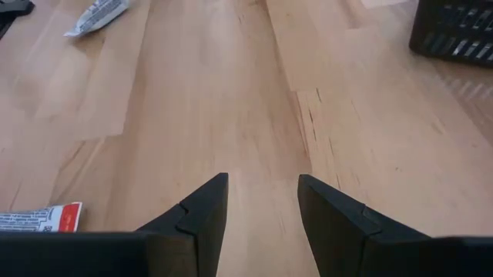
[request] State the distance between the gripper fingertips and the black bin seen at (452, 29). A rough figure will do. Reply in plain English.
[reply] The Euclidean distance from the gripper fingertips to the black bin is 173 mm.
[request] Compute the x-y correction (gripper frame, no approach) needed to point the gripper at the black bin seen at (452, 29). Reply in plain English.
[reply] The alignment correction needed for the black bin seen at (452, 29) in gripper coordinates is 131 mm to the right and 67 mm up.
